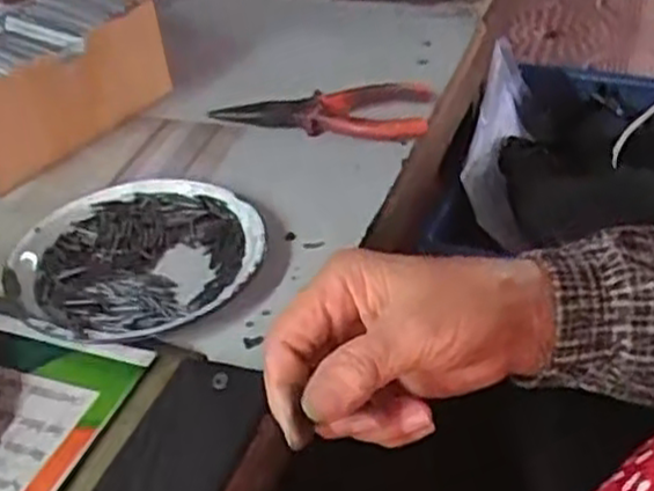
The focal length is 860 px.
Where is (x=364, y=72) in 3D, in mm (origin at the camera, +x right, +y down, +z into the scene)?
(45, -209, 1038)

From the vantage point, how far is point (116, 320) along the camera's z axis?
0.438m

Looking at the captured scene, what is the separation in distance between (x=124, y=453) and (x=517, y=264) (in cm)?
18.6

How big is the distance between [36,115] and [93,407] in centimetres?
30.4

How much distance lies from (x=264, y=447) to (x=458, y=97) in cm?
34.0

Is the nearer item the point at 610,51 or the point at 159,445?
the point at 159,445

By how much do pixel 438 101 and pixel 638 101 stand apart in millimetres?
258

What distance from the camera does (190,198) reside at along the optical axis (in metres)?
0.519

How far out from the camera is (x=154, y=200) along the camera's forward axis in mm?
514

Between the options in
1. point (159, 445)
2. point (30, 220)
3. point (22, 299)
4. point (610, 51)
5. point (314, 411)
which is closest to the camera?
point (314, 411)

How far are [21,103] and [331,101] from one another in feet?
0.723

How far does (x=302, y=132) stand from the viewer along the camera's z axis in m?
0.575

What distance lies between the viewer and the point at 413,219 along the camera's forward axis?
0.585m

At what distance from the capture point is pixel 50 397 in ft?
1.334

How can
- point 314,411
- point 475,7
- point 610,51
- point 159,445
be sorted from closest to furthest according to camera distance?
point 314,411 → point 159,445 → point 475,7 → point 610,51

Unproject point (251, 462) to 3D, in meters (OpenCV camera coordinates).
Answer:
(-0.032, 0.093, 0.369)

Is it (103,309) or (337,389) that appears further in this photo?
(103,309)

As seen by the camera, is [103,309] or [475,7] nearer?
[103,309]

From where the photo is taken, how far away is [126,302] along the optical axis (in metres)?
0.449

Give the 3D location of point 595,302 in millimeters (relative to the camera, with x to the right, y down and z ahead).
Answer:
(118, 25, 373)

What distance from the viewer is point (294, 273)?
46.6cm

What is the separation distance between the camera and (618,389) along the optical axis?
1.292 feet

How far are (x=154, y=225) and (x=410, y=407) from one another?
21.1 centimetres
